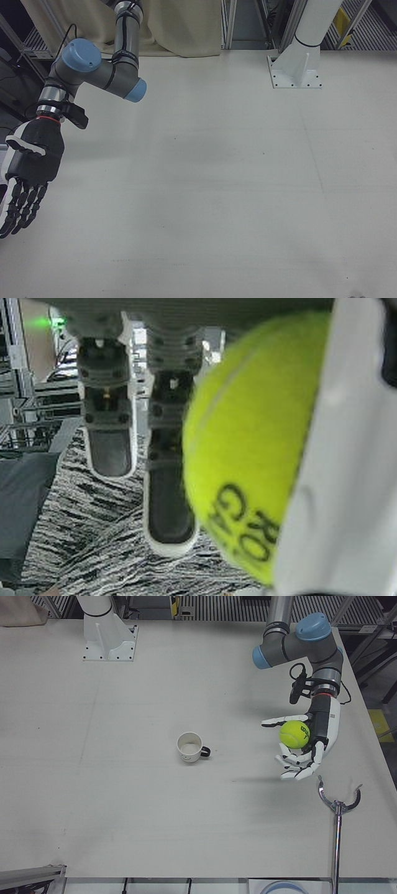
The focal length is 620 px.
Q1. How far does the ball at (260, 431) lie from the point of view of this shot? Answer in a sentence.
A1. I'd say 9.5 cm.

Q2. How far does the spot at pixel (154, 313) lie from the point of view of this shot? Answer in a sentence.
A2. I'd say 9.8 cm.

Q3. How far does the spot at pixel (354, 355) lie from the point of view of this shot? Answer in a sentence.
A3. I'd say 7.8 cm.

Q4. How far does the spot at pixel (231, 332) lie from the point of view of this shot? Answer in a sentence.
A4. I'd say 11.3 cm.

Q5. How far does the spot at pixel (199, 587) lie from the point of view of this shot? Answer in a sentence.
A5. I'd say 140.4 cm.

